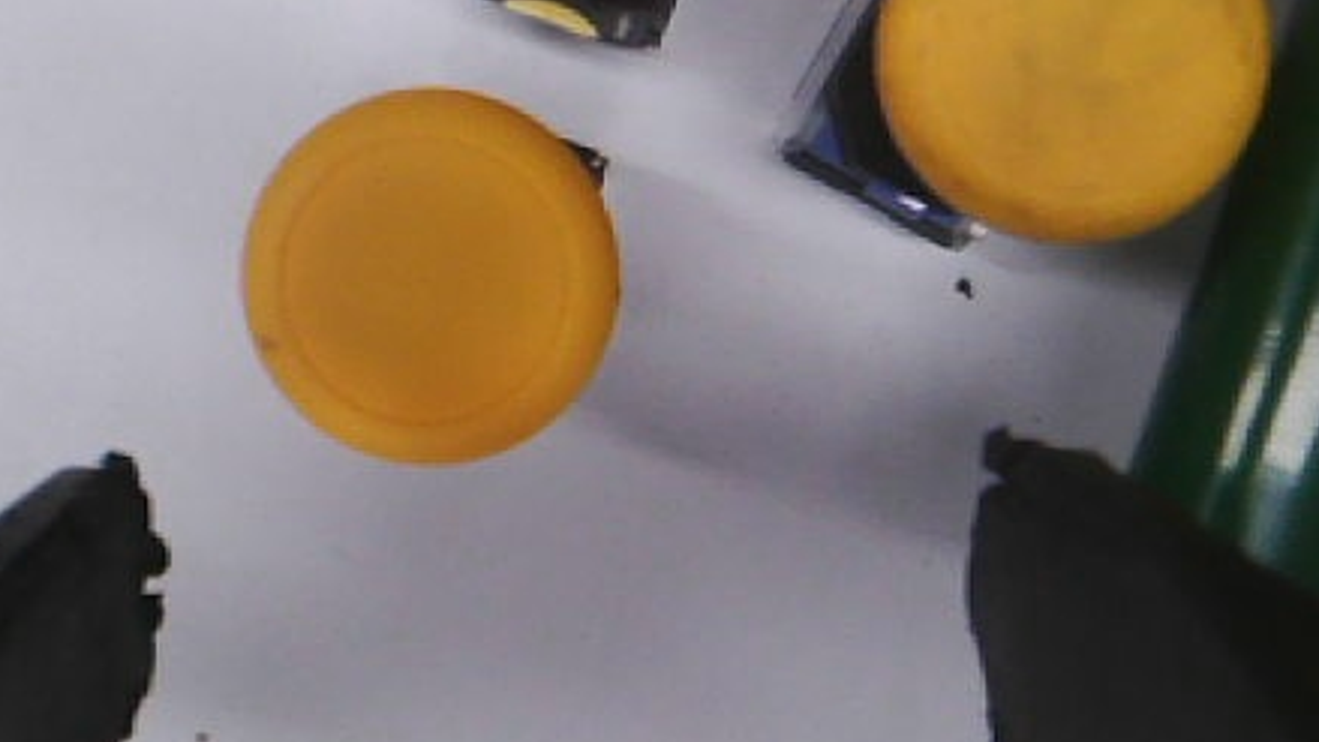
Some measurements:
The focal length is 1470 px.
Q: Hey, how wide's the yellow button at x=431, y=238 (cm)? Roughly is fine.
A: 4
